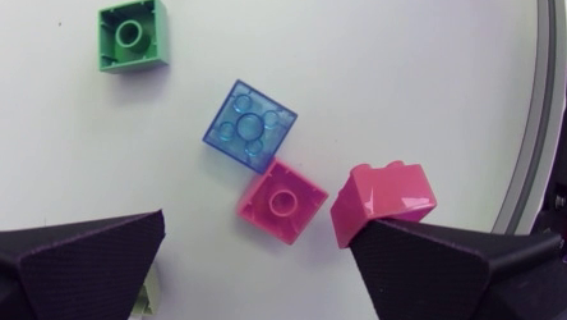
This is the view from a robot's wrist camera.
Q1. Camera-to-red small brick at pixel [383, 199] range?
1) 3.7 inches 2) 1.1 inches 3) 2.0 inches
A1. 1)

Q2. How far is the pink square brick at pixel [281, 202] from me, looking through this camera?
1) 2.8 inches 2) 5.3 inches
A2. 2)

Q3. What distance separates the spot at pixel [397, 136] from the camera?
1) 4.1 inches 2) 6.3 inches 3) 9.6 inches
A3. 2)

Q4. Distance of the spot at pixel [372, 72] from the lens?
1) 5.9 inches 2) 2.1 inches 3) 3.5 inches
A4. 1)

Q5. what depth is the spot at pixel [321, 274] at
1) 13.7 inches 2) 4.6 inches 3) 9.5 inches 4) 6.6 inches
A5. 4)

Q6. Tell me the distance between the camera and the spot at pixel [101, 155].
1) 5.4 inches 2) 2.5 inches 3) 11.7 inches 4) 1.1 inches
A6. 1)

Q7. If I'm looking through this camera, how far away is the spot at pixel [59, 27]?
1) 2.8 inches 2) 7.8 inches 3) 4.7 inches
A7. 3)

